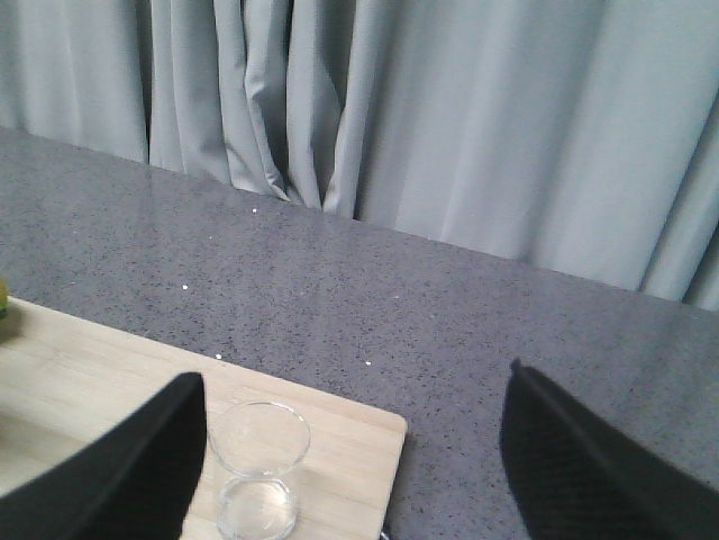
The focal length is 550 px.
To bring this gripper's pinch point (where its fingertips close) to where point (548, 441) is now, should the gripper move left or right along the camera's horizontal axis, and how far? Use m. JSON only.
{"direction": "right", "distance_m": 0.030}

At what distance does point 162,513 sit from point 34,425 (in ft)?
0.98

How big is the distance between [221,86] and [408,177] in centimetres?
24.8

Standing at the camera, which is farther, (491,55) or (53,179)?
(53,179)

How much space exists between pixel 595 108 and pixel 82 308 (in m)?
0.53

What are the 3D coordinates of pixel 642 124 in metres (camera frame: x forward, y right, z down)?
(0.565, 0.284, -0.136)

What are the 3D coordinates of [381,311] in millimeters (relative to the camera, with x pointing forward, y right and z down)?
(522, 17, 50)

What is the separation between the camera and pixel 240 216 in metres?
0.65

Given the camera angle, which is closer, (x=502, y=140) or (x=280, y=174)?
(x=502, y=140)

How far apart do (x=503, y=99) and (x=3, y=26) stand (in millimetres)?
648

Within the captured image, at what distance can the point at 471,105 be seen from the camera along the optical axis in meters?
0.60

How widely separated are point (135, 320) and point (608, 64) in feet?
1.69

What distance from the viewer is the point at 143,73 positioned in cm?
70.3

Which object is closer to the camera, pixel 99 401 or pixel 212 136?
pixel 99 401

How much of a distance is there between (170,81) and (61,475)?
2.196 ft

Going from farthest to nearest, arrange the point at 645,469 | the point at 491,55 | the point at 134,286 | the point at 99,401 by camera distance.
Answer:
the point at 491,55 > the point at 134,286 > the point at 99,401 > the point at 645,469

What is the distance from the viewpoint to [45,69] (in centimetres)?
73.4

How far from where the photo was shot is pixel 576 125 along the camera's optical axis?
1.956ft

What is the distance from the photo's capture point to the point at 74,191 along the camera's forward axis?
0.64 m

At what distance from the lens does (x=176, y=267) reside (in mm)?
535

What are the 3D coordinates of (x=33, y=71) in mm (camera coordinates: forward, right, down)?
(743, -443, -250)

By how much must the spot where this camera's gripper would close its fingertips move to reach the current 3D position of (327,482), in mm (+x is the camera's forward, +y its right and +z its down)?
(209, -22, 100)

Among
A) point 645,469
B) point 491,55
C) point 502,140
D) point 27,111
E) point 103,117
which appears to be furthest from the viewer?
point 27,111

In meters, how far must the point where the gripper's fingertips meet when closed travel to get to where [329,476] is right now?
0.23

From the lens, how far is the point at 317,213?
0.69 meters

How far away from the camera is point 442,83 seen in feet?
2.03

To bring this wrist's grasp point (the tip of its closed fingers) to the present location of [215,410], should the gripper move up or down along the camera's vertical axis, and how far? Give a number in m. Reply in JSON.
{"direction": "down", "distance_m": 0.068}
